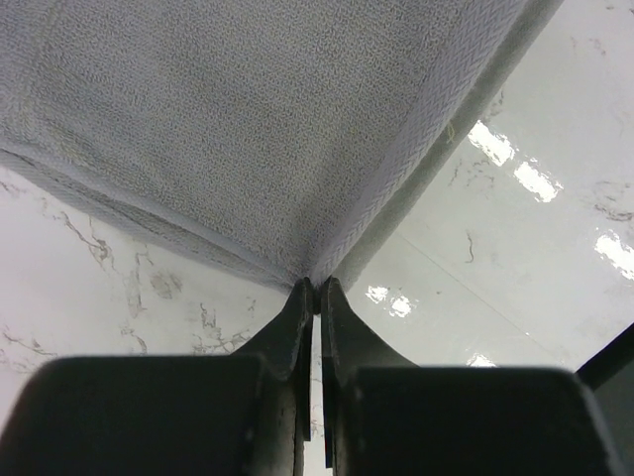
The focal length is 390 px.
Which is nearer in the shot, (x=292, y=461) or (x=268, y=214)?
(x=292, y=461)

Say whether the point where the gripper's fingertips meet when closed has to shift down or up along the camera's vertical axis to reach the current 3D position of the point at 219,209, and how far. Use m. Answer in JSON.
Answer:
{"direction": "up", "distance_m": 0.030}

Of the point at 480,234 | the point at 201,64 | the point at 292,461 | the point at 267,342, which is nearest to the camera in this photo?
the point at 292,461

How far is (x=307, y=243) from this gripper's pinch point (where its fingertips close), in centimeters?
1.8

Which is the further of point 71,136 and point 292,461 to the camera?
point 71,136

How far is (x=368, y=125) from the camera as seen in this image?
138mm

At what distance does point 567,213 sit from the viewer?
152 millimetres

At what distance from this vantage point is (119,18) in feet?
0.421

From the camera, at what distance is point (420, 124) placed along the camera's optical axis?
131mm

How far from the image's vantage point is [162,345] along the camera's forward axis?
175mm

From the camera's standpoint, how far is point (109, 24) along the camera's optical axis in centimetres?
12.9

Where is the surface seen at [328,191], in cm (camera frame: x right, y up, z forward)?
(0.2, 1.8, 14.5)

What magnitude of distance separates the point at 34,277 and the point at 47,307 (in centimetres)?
1.5

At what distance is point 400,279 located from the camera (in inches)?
6.39

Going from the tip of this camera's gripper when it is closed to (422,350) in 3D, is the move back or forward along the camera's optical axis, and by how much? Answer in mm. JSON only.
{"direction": "forward", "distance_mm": 23}

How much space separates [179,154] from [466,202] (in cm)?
11.0

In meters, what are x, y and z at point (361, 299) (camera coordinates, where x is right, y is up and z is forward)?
(0.016, -0.026, 0.165)

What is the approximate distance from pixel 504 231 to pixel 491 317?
0.039 metres

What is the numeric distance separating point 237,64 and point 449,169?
86mm

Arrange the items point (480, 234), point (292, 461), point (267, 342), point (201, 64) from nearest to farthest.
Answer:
1. point (292, 461)
2. point (267, 342)
3. point (201, 64)
4. point (480, 234)

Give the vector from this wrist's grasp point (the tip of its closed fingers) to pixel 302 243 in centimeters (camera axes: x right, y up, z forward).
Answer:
(-0.6, 1.7, 0.2)

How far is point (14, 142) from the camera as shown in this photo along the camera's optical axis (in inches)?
5.42

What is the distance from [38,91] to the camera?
134 millimetres

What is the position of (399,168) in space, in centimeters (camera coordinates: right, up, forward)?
(2.6, 2.4, 13.3)

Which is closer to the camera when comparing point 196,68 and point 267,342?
point 267,342

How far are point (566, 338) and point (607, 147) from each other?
0.268 feet
